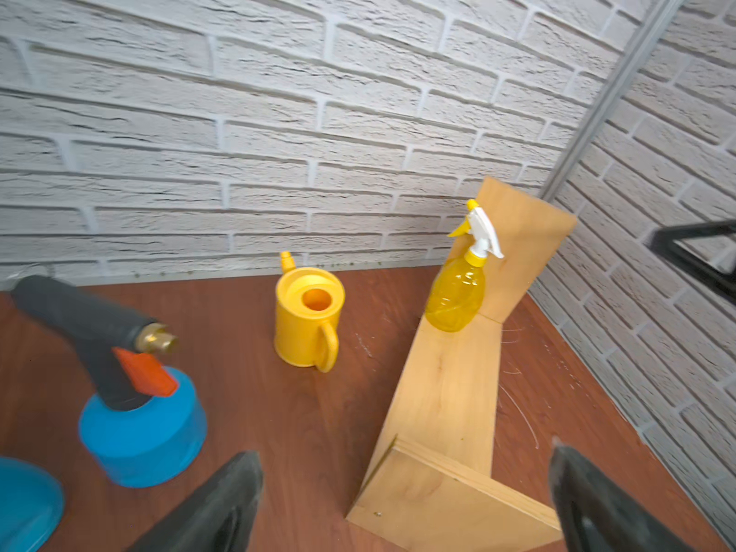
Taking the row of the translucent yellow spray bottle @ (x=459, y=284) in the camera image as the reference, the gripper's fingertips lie below it.
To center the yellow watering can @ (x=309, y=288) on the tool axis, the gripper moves 14.3 cm to the left and 12.0 cm down.
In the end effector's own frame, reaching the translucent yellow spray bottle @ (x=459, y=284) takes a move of 8.1 cm to the right, 13.4 cm down and 37.6 cm forward.
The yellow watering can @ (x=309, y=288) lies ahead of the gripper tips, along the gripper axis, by 33.6 cm.
